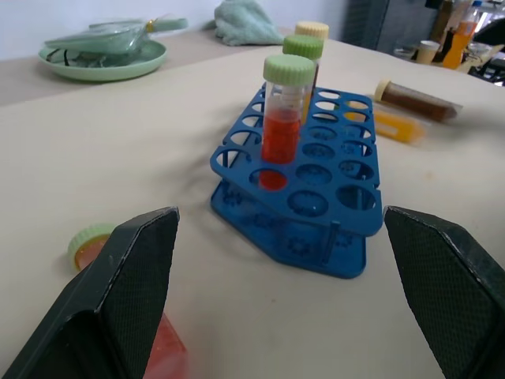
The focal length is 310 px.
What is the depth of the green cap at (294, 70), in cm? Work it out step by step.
Actual size ≈ 3.4 cm
Edge pixels: (263, 70), (314, 70)
Size in pixels = 314 - 263 = 51 px
Depth = focal length × actual size / size in pixels = 310 × 3.4 / 51 = 20.7 cm
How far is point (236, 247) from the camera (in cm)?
23.3
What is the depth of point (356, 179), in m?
0.26
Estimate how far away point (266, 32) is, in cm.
70.4
